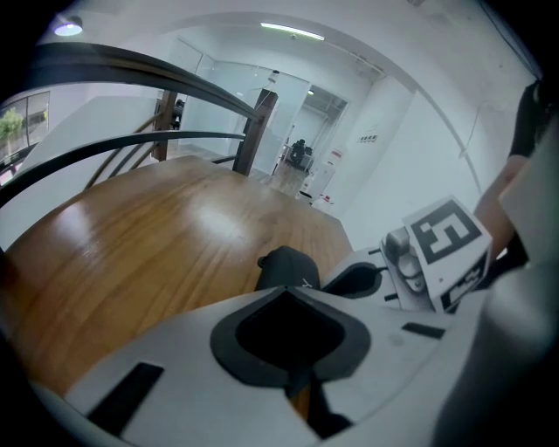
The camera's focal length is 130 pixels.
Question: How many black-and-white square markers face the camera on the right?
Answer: There is one marker clearly facing the camera.

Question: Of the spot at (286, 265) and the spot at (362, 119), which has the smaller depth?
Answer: the spot at (286, 265)

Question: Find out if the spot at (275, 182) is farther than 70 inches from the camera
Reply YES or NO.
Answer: YES

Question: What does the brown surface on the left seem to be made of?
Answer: It seems to be made of wood.

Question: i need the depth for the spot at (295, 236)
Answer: 10.6 inches

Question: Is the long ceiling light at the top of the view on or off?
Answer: The light is on.

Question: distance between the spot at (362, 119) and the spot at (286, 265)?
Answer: 112.4 inches

